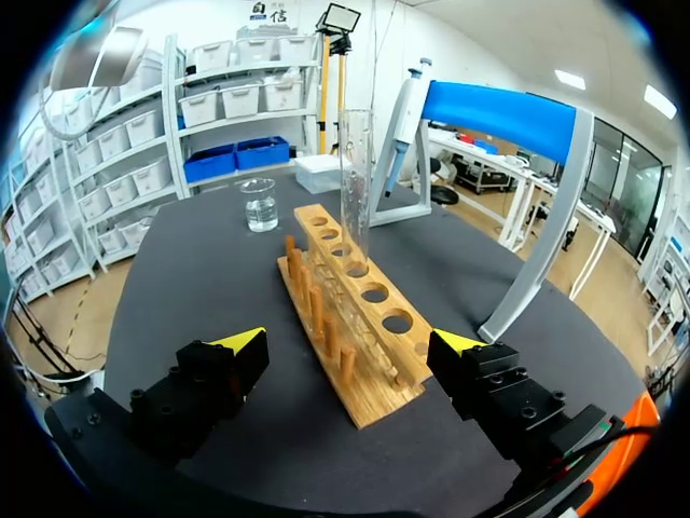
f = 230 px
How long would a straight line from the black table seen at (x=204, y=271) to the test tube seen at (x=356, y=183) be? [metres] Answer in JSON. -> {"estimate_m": 0.294}
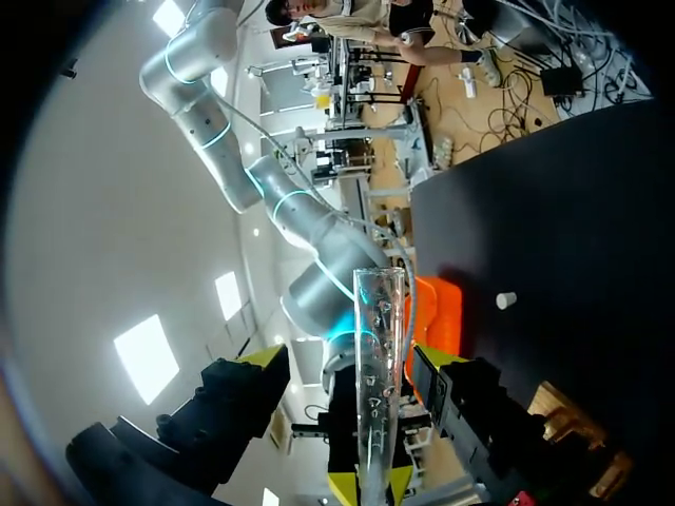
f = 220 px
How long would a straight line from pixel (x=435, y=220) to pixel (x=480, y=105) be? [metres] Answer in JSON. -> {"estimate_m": 1.191}
